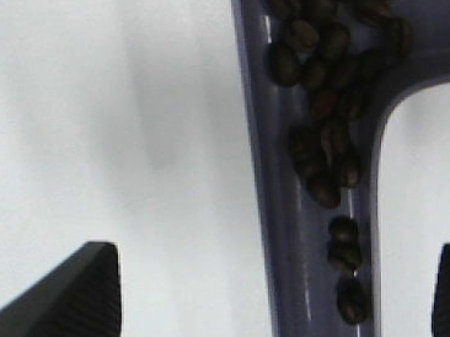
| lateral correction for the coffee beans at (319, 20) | right |
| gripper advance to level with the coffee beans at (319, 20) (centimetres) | 5.1 |
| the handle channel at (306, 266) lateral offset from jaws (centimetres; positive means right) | 0.9 |
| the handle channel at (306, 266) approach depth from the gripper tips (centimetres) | 4.9 |
